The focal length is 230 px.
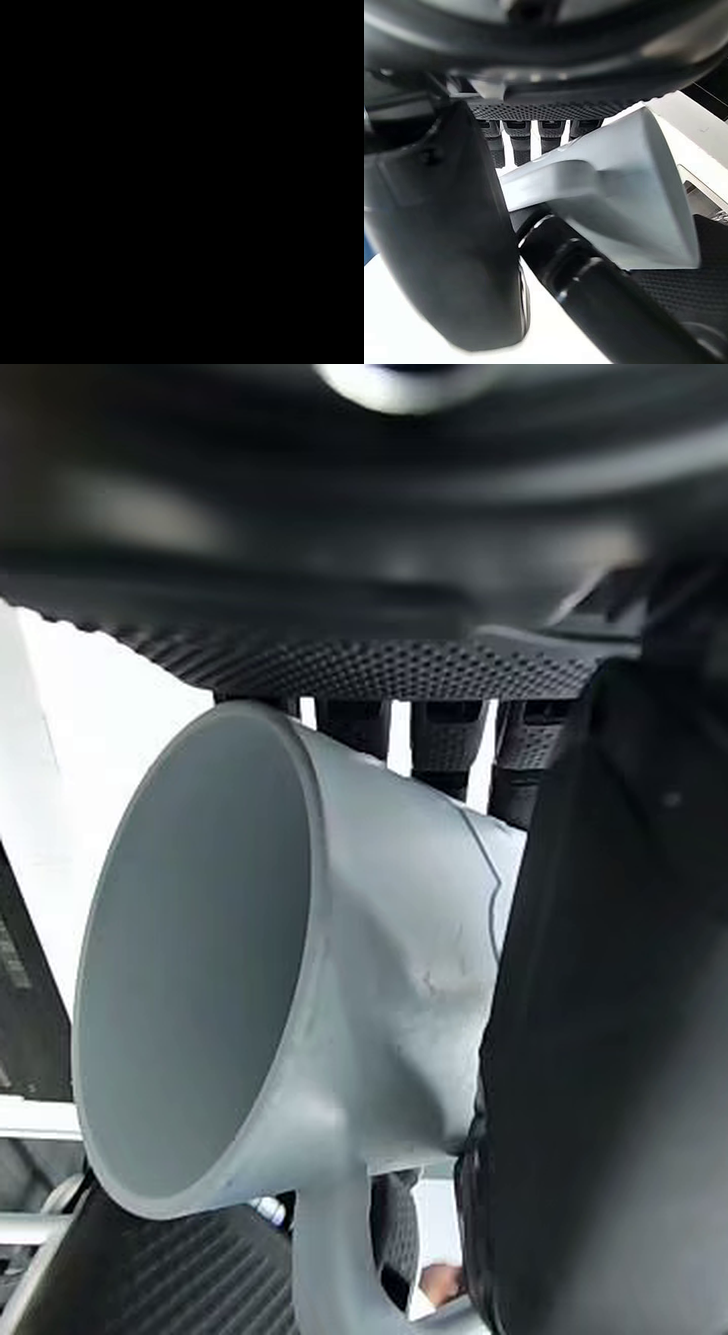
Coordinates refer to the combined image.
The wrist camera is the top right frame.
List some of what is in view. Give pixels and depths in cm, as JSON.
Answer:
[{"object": "cup", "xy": [618, 199], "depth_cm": 8.3}]

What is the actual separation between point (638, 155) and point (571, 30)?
49 millimetres

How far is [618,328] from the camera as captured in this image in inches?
2.47

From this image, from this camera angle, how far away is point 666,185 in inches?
3.14

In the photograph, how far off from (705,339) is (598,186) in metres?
0.057

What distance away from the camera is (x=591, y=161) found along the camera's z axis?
87 mm

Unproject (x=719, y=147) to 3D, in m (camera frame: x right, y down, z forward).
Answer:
(0.190, -0.038, 0.259)

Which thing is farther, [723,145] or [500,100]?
[723,145]

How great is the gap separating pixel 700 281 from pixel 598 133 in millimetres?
64

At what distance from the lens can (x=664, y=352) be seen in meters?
0.061

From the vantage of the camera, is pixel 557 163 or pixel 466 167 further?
pixel 557 163

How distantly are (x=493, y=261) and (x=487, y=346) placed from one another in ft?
0.119

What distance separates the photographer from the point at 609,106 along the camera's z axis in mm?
82

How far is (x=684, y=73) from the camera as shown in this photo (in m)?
0.054

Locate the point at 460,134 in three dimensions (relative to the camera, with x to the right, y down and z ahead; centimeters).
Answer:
(-1.9, -1.0, 4.9)

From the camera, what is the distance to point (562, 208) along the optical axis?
0.089m

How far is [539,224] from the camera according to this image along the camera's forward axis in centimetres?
8.3
